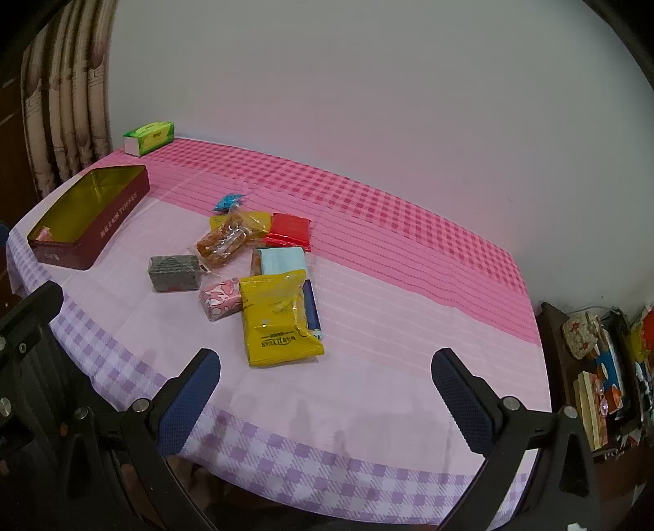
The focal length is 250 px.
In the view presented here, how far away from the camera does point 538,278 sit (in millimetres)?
542

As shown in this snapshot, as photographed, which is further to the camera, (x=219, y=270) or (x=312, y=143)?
(x=312, y=143)

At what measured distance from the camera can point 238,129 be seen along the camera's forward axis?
1.789 feet

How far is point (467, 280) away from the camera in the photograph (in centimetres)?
40.3

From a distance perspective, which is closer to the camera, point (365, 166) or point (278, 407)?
point (278, 407)

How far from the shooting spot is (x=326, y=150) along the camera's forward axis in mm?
532

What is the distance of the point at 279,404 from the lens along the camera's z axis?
0.211 meters

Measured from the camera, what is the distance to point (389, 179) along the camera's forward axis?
0.536 meters

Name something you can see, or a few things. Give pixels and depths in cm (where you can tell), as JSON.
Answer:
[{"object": "open red tin", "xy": [116, 221], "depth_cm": 29.7}, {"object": "green tissue box", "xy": [149, 137], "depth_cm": 47.1}, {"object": "small blue candy", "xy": [229, 200], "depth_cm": 36.4}, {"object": "yellow packet", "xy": [276, 323], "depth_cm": 23.4}, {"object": "cluttered side shelf", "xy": [600, 367]}, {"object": "dark grey block", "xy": [173, 272], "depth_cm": 24.5}]

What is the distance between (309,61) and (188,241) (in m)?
0.448

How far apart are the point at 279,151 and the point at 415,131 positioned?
32.8 cm

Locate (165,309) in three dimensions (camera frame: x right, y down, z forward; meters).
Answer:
(-0.185, 0.037, 0.245)

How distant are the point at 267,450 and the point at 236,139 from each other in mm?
674

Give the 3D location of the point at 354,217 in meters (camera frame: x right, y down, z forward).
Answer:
(0.050, -0.107, 0.447)

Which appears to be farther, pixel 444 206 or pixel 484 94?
pixel 444 206

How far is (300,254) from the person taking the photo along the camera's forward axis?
298 mm

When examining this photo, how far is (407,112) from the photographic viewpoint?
16.52 inches

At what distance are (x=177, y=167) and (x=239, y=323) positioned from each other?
0.437 metres
